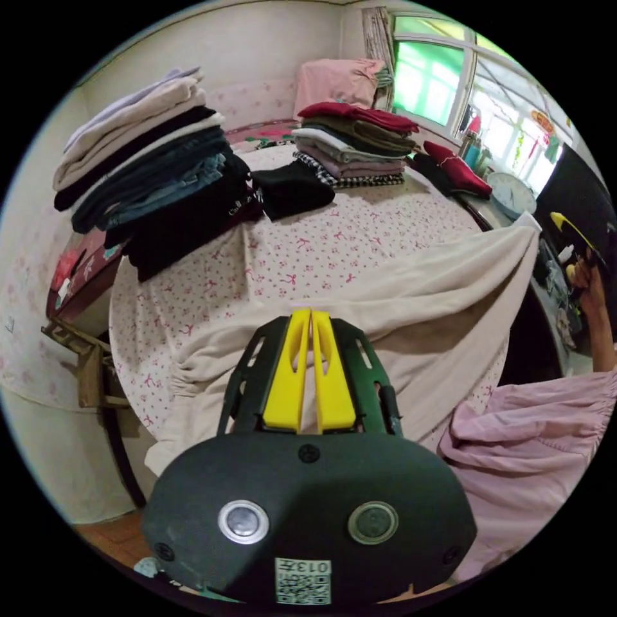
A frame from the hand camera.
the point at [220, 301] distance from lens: 36 centimetres
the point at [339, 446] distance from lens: 5 centimetres
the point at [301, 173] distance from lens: 51 centimetres
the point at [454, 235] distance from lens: 47 centimetres
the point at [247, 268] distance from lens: 39 centimetres
